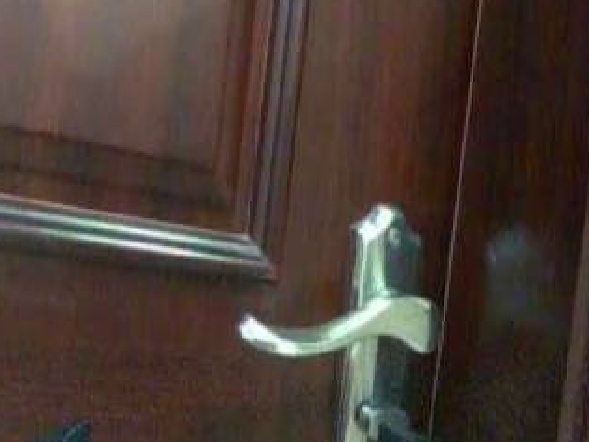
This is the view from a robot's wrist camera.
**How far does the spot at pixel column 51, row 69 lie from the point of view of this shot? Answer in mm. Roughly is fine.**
308

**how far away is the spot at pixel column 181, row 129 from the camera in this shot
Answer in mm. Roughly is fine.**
336

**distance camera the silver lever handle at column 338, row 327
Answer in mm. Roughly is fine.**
326

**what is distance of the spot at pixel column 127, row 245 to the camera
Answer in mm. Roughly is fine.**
324

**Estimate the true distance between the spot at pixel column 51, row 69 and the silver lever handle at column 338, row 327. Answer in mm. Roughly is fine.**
184

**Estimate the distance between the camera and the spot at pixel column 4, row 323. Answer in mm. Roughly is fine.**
302

